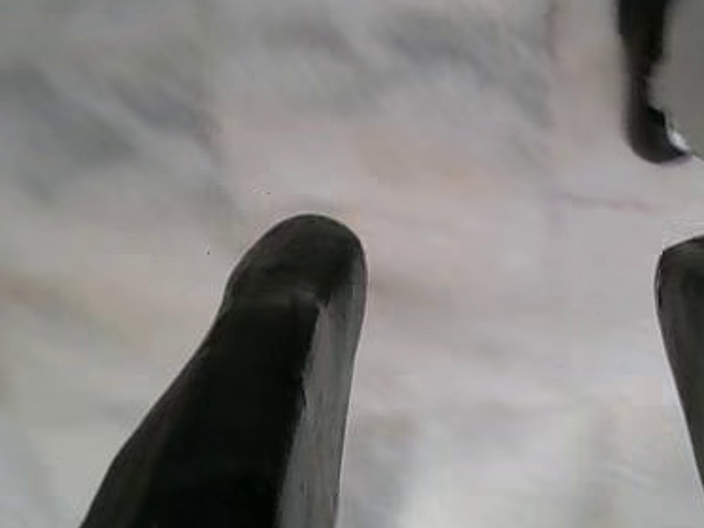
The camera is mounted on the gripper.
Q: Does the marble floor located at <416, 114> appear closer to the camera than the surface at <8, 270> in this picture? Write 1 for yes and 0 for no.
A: 1
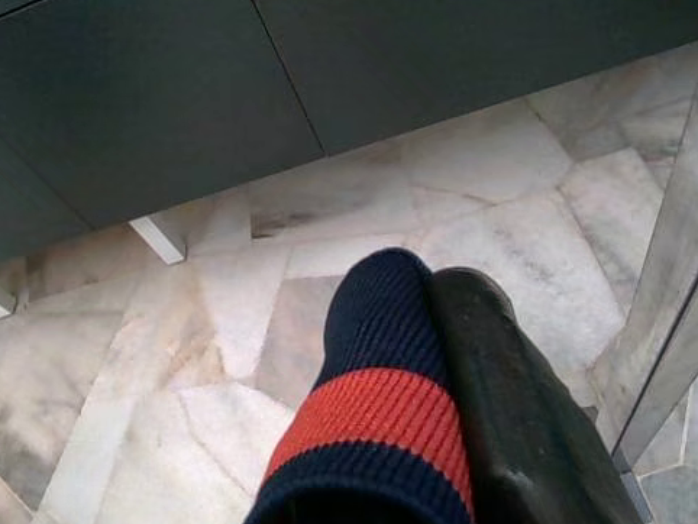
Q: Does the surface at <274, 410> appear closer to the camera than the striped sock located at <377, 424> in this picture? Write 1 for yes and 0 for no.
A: 0
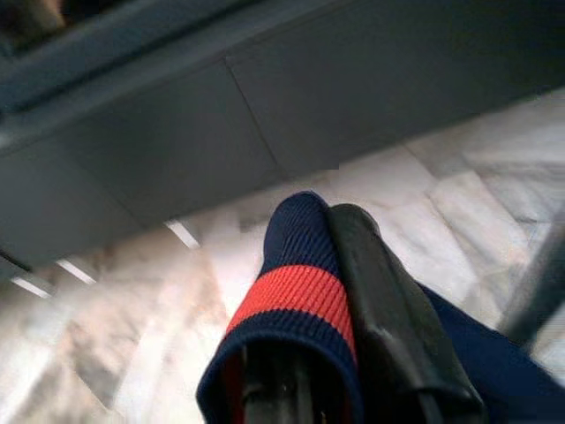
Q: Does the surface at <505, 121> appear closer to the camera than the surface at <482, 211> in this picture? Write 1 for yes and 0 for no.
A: 0
